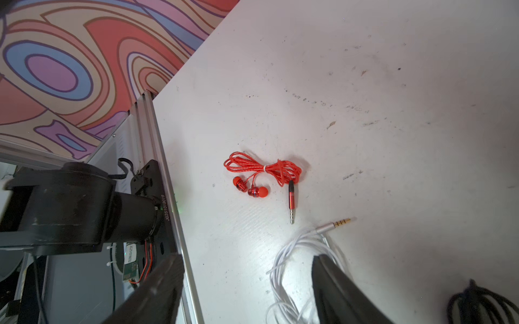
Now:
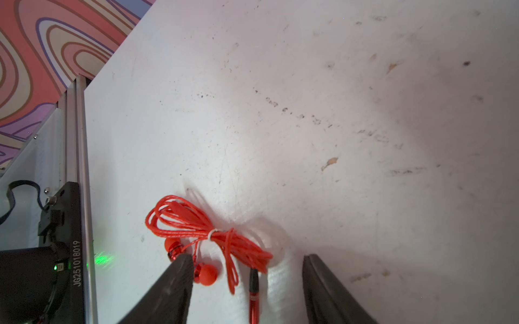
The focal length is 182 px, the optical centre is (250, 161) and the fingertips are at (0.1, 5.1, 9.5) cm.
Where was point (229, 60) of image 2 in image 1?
[267, 74]
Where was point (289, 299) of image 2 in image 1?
[310, 196]
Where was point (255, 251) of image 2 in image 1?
[293, 168]
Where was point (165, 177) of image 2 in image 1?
[226, 146]
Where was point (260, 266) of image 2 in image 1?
[295, 175]
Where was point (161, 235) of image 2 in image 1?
[235, 171]
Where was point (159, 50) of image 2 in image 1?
[214, 71]
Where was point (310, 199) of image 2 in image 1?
[320, 144]
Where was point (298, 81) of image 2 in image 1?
[312, 83]
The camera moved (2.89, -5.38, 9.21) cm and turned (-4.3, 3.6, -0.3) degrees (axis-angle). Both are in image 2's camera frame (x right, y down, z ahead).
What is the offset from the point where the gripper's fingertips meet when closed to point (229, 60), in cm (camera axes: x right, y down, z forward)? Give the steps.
Same point in image 1: (267, 74)
Lens distortion: small
With the camera's turn undone = (267, 74) rotated by (4.3, -3.6, 0.3) degrees = (256, 57)
Disparity in x = 256 - 229 = 27 px
Pixels from centre = 256 - 250 = 6 px
Depth = (focal length * move right - pixels from centre * move ahead) / disparity = (182 * 2.89 - 6 * 9.21) / 27 = (525.98 - 55.26) / 27 = 470.72 / 27 = 17.4 cm
Right of the camera ≈ -2.0 cm
Down from the camera ≈ -9.0 cm
Offset = (right, down, depth) - fingertips = (-2.0, -9.0, 17.4) - (0.1, 5.1, 9.5) = (-2.1, -14.1, 7.9) cm
Would the fingertips close on that exact spot? no
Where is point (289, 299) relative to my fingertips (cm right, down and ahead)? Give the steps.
Same point in image 1: (310, 196)
Lens distortion: small
With the camera's turn undone = (310, 196) rotated by (4.3, -3.6, 0.3) degrees = (297, 182)
Disparity in y = 182 - 299 = -117 px
Pixels from centre = 182 - 161 = 21 px
Depth = (focal length * move down - pixels from centre * move ahead) / disparity = (182 * (-5.38) - 21 * 9.21) / (-117) = (-979.16 - 193.41) / (-117) = -1172.57 / (-117) = 10.0 cm
Right of the camera ≈ 2.2 cm
Down from the camera ≈ 7.1 cm
Offset = (right, down, depth) - fingertips = (2.2, 7.1, 10.0) - (0.1, 5.1, 9.5) = (2.1, 2.0, 0.5) cm
Would the fingertips close on that exact spot? no
